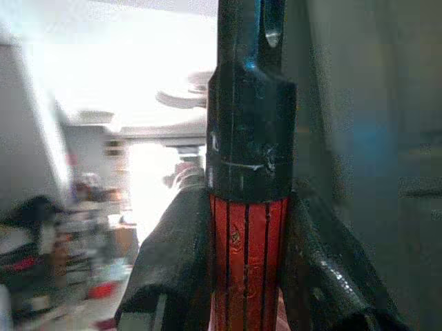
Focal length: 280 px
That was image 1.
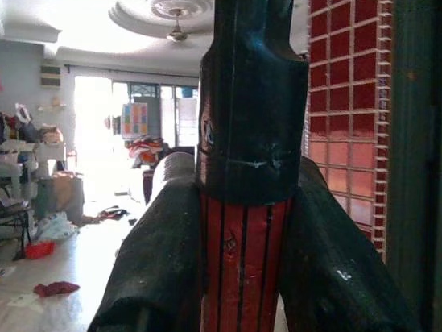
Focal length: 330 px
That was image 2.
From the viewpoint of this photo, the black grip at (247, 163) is 6.4 centimetres away.
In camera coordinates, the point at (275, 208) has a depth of 6.8 centimetres.
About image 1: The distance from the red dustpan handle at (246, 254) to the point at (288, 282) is 1.2 centimetres.
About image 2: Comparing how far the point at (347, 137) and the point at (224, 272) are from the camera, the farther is the point at (347, 137).
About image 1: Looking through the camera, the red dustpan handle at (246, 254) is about 7.4 centimetres away.
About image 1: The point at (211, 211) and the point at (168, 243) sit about 1.5 centimetres from each other.
